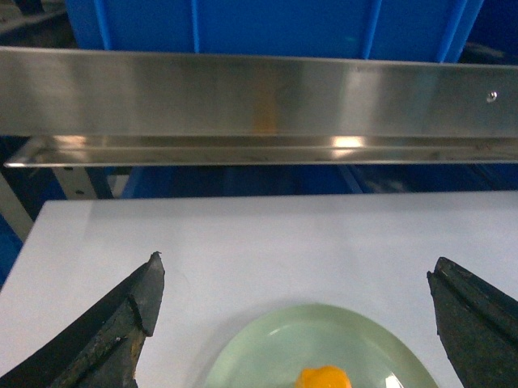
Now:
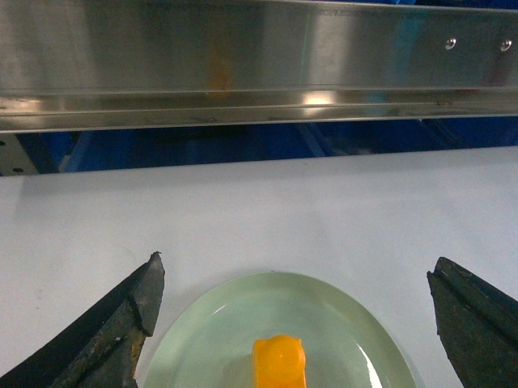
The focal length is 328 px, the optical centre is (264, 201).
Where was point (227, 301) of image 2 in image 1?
[272, 329]
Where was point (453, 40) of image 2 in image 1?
[494, 94]
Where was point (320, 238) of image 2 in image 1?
[360, 274]
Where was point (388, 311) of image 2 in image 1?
[426, 350]
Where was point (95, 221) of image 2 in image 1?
[153, 246]
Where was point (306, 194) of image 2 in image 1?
[346, 229]
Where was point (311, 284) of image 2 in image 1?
[352, 319]
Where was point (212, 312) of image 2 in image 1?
[259, 338]
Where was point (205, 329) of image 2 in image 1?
[252, 354]
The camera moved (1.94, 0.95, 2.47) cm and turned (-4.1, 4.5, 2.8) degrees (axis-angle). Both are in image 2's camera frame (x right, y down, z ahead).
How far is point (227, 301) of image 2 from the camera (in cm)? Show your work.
In image 1: (272, 329)
Lens distortion: small
With the camera's turn undone = (272, 329) rotated by (4.1, -4.5, -2.8) degrees = (252, 303)
Parallax in x = 252 - 227 = 25 px
Pixels from centre = 252 - 264 = -12 px
Depth = (focal length * move right - pixels from centre * move ahead) / parallax = (328 * 1.94 - (-12) * 2.47) / 25 = (636.32 - (-29.64)) / 25 = 665.96 / 25 = 26.6 cm
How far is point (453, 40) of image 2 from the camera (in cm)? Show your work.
In image 1: (494, 94)
Lens distortion: small
With the camera's turn undone = (494, 94) rotated by (4.1, -4.5, -2.8) degrees = (457, 63)
Parallax in y = 63 - 40 = 23 px
Pixels from centre = 63 - 201 = -138 px
Depth = (focal length * move down - pixels from centre * move ahead) / parallax = (328 * 0.95 - (-138) * 2.47) / 23 = (311.6 - (-340.86)) / 23 = 652.46 / 23 = 28.4 cm
